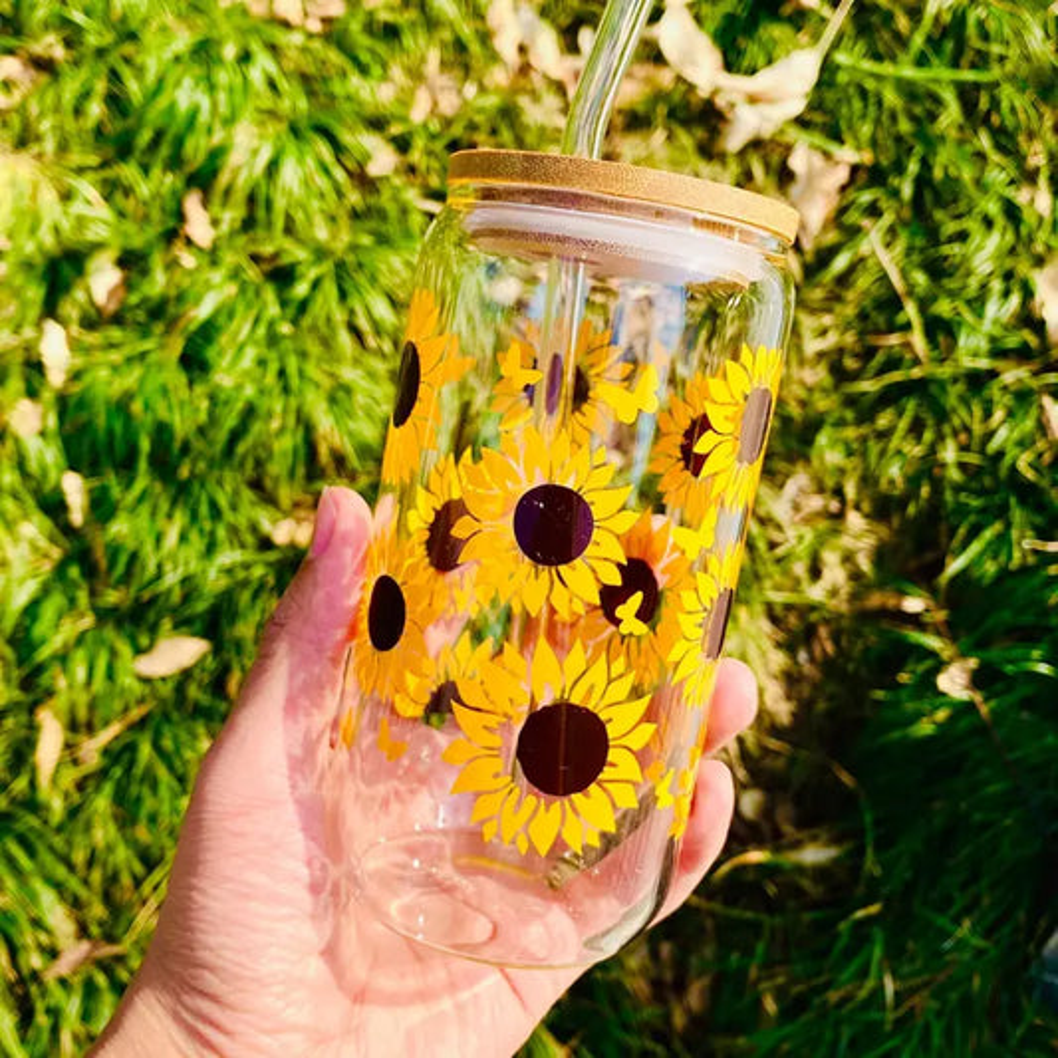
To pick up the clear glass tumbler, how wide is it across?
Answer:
About 69mm
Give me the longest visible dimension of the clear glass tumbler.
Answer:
About 152mm
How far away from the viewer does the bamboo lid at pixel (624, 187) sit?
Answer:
About 319mm
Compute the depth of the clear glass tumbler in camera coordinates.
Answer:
About 341mm
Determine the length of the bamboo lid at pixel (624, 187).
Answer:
About 62mm
